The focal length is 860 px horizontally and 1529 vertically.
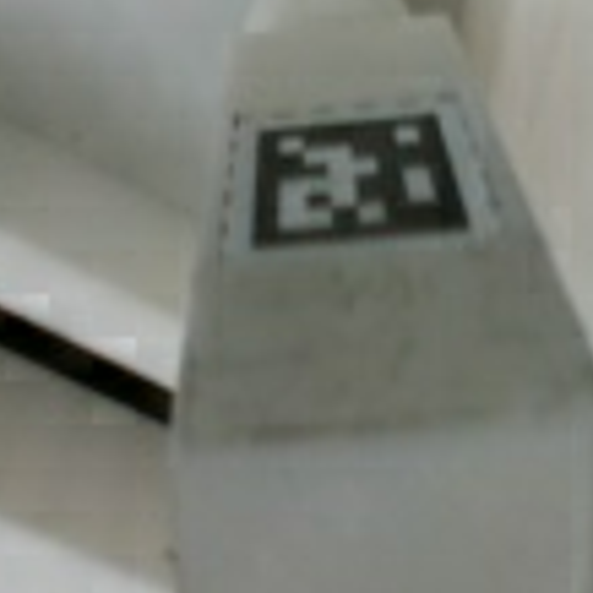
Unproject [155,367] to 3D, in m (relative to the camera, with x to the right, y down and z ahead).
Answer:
(-0.022, 0.006, 0.135)

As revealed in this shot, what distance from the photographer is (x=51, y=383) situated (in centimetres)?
15.7

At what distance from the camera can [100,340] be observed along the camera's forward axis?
133mm

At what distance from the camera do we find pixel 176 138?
152 millimetres

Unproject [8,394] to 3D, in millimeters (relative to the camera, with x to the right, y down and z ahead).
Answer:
(-51, 10, 153)

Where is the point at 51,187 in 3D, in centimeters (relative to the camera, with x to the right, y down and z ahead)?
(-4.0, -1.0, 14.2)

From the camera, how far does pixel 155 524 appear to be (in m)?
0.152

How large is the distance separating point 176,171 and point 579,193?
2.71 inches

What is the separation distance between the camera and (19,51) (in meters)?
0.148

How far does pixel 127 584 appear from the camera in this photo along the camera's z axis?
14.7cm

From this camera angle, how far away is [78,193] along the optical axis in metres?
0.145

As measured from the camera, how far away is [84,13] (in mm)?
147

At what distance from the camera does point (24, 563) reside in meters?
0.145

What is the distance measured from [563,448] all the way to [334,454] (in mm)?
15

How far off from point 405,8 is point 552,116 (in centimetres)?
2.9

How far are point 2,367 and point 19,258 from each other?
0.100 feet
